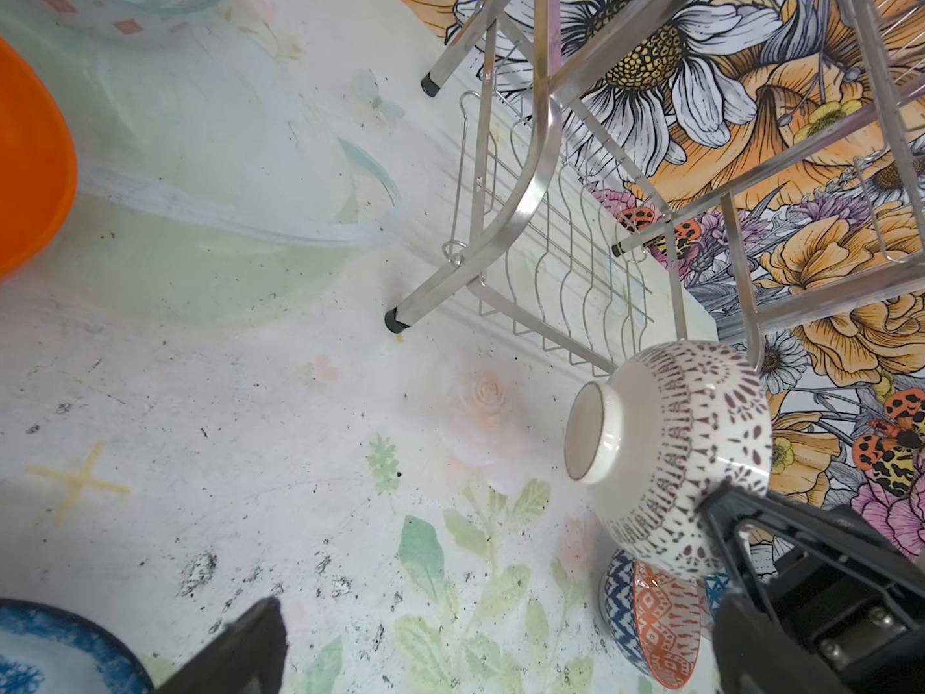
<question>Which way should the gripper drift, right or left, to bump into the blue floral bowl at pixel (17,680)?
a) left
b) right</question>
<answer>a</answer>
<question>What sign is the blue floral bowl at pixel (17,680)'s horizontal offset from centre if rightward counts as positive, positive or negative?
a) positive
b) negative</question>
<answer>b</answer>
